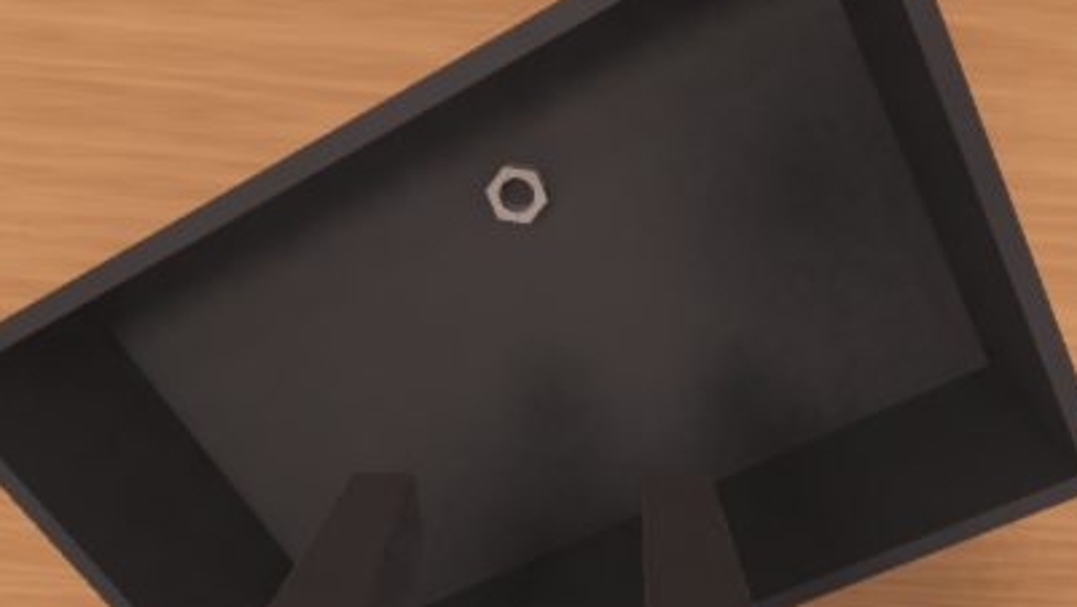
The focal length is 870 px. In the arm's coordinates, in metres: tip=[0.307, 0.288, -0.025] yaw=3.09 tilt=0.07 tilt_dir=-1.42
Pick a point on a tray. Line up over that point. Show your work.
Tray: pixel (578, 350)
Going straight down, the gripper lands at: (570, 299)
Error right in the image ≈ 0.002 m
Error up in the image ≈ -0.011 m
Image right, in the arm's axes = (cos(yaw), sin(yaw)) = (cos(3.09), sin(3.09)) = (-0.999, 0.052)
Image up, in the arm's axes = (-sin(yaw), cos(yaw)) = (-0.052, -0.999)
Move = error right * image right + error up * image up = 0.002 * (-0.999, 0.052) + (-0.011) * (-0.052, -0.999) = (-0.001, 0.011) m
Goal = tip + move = (0.307, 0.288) + (-0.001, 0.011) = (0.306, 0.299) m
Length of the move = sqrt((-0.001)^2 + 0.011^2) = 0.011 m
Lined up before the move (within 0.02 m)? 0.011 < 0.02, so yes
